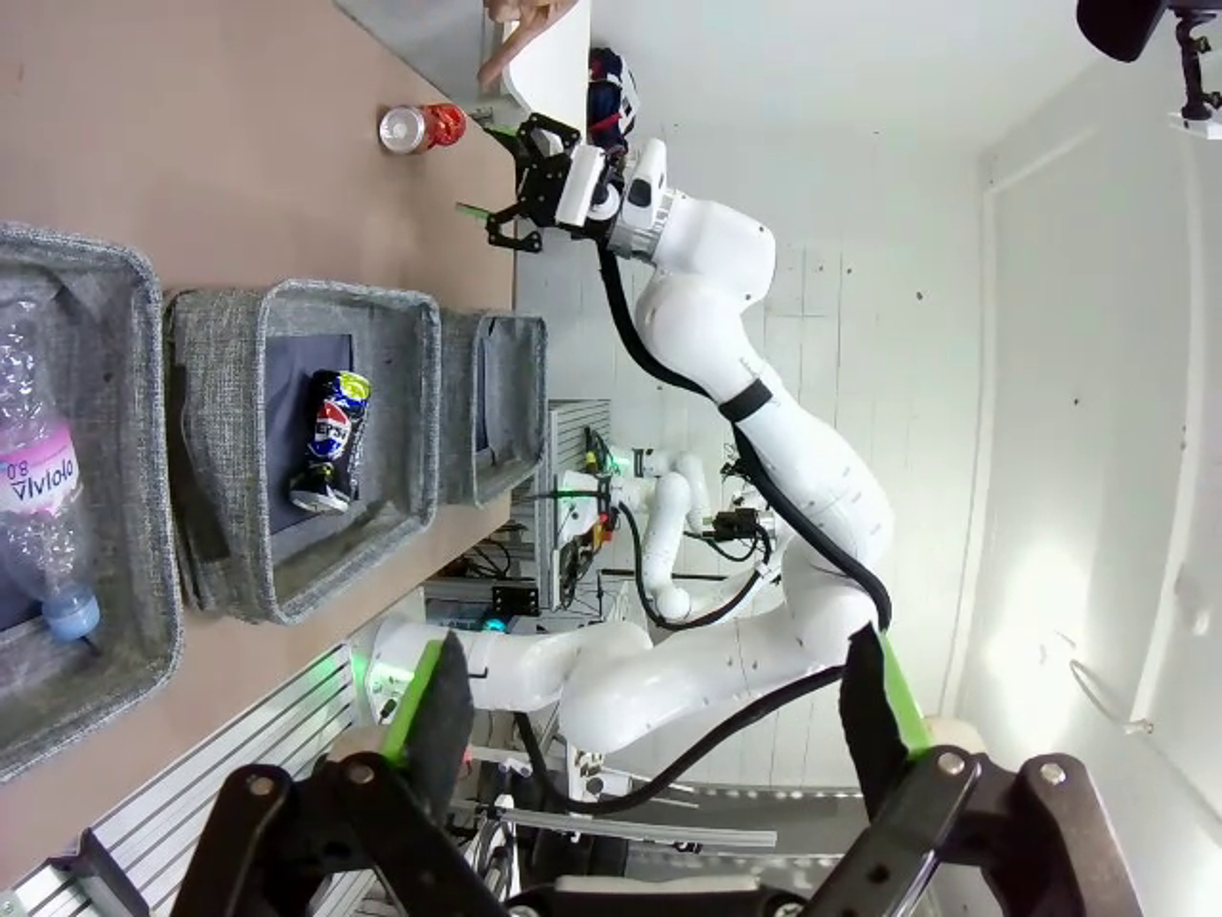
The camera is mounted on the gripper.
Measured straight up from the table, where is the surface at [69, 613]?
~34 millimetres
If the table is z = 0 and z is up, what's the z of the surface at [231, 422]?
~69 millimetres
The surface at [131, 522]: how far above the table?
~49 millimetres
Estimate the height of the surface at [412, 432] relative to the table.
~56 millimetres
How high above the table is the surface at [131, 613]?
~36 millimetres
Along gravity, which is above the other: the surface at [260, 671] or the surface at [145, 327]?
the surface at [145, 327]
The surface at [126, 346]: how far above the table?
~52 millimetres
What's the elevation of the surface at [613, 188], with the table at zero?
~239 millimetres
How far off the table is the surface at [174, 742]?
~0 millimetres
